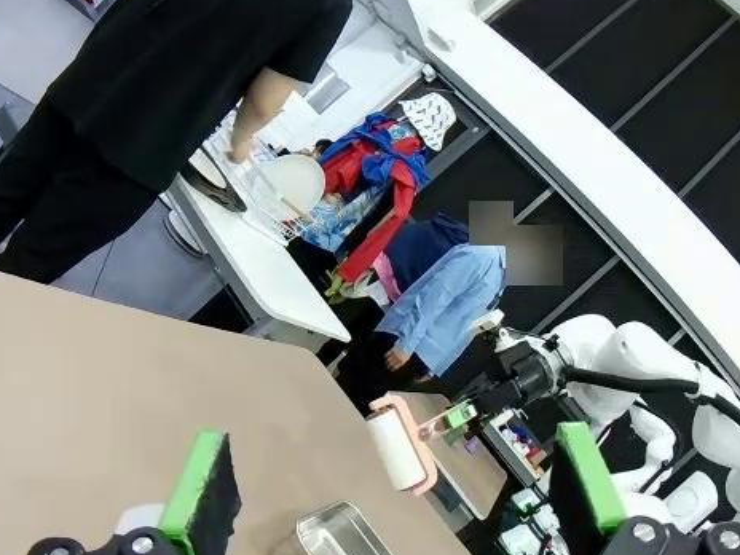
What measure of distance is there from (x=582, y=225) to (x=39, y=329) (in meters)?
4.305

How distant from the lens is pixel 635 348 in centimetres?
75.6

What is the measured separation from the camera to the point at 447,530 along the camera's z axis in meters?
1.087

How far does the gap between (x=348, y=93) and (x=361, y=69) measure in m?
0.246

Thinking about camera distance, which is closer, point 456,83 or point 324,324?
point 324,324

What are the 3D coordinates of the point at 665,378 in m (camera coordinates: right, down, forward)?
(0.417, 0.143, 0.739)

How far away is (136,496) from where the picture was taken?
1.530 ft

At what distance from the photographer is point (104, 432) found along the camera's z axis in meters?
0.498

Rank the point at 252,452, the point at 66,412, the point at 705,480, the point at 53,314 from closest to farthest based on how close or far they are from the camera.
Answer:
1. the point at 66,412
2. the point at 53,314
3. the point at 252,452
4. the point at 705,480

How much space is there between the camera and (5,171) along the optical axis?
119.2cm

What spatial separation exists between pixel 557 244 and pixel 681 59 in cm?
186.4

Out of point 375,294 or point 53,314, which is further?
point 375,294

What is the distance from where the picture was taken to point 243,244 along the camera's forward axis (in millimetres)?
1516

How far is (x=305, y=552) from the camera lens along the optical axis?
0.524 metres

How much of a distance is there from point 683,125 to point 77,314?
4.464 metres

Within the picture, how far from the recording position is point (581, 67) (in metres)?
4.238

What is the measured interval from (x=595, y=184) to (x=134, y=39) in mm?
3688

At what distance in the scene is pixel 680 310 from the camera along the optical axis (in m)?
3.830

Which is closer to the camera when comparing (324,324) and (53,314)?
(53,314)

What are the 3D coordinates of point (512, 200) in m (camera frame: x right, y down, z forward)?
(1.127, -0.613, 4.470)

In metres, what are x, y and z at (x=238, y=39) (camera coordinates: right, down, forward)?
(-0.281, -0.504, 1.139)

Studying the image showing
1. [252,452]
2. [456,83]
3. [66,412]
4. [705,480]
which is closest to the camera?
[66,412]

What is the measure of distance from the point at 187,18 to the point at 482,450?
235.1 centimetres
